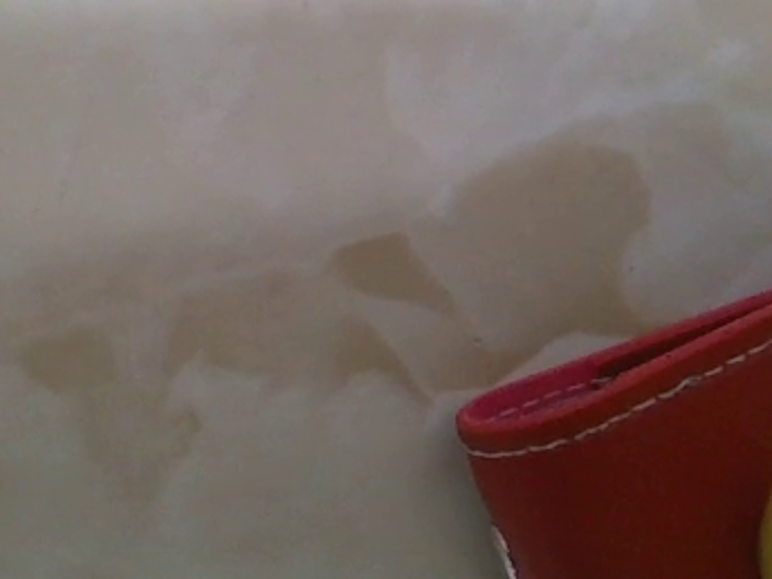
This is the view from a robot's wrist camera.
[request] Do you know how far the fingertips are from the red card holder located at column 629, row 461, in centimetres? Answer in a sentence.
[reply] It's 3.2 centimeters.
